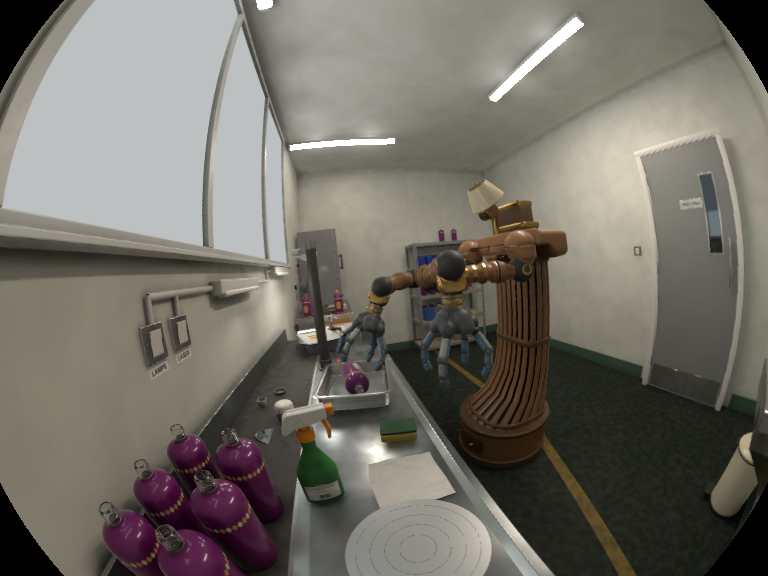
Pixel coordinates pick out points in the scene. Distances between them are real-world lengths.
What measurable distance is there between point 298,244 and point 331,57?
2.05m

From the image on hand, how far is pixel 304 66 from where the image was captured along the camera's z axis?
4.177 feet

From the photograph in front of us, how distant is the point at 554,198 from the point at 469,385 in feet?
7.75

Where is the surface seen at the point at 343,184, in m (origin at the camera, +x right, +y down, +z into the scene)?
(-0.578, -1.476, 3.473)

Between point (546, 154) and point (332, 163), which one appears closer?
point (546, 154)

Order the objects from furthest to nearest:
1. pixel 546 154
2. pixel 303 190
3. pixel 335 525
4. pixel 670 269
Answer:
pixel 303 190 → pixel 546 154 → pixel 670 269 → pixel 335 525

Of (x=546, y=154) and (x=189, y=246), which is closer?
(x=189, y=246)

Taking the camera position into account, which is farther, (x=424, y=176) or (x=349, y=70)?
(x=424, y=176)

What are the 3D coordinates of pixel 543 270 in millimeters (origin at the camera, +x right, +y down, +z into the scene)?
(839, -92, 1187)

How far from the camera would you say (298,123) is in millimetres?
2030

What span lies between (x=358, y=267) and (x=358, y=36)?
283.1 centimetres

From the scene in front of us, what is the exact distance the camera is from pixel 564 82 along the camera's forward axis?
1.33 m

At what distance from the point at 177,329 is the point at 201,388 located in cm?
20.2

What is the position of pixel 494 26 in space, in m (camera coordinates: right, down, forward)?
(0.691, -1.636, 0.918)

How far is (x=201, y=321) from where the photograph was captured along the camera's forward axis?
0.66 meters

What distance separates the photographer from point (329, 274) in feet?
9.74

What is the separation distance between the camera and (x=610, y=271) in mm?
1892

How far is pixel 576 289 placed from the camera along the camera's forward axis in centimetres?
239.2

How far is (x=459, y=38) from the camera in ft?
3.55

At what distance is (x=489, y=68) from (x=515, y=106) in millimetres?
698

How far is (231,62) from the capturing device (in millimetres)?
730

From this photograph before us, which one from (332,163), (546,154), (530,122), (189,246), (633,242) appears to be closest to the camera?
(189,246)

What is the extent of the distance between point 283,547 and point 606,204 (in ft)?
10.16
